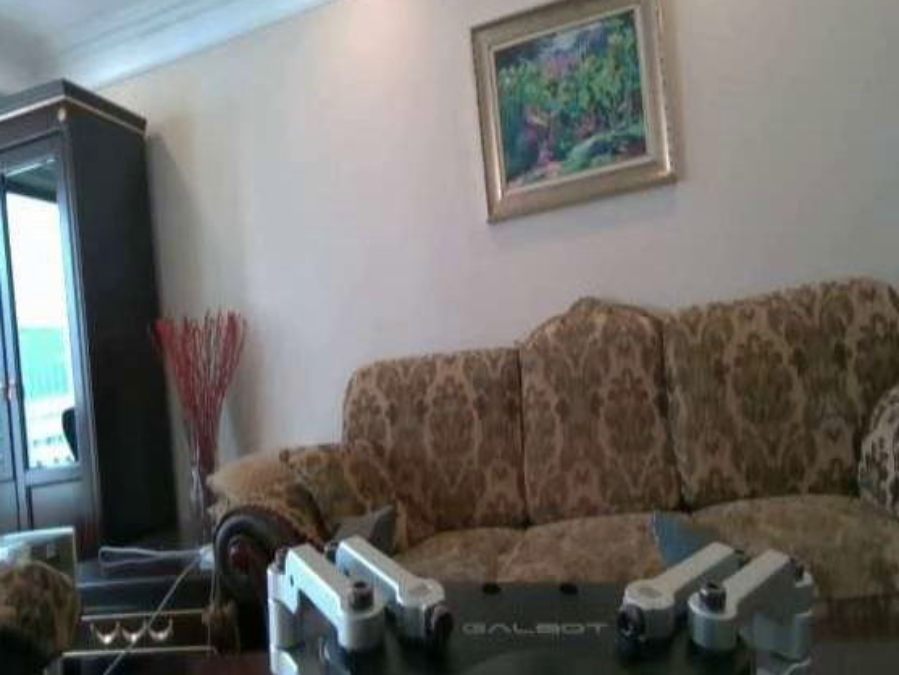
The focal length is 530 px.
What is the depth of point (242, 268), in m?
2.598
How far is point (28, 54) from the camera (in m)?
2.842
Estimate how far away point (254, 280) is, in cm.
258.2
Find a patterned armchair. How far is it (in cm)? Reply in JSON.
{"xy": [764, 419], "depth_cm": 169.9}
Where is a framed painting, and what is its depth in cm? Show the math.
Location: (570, 71)
Endpoints: (479, 106), (666, 89)
Apparent span = sqrt((666 - 479)^2 + (106 - 89)^2) = 188 px
Actual span: about 77.7 cm
Distance from the camera = focal length * actual span / apparent span = 530 * 77.7 / 188 = 219.0 cm
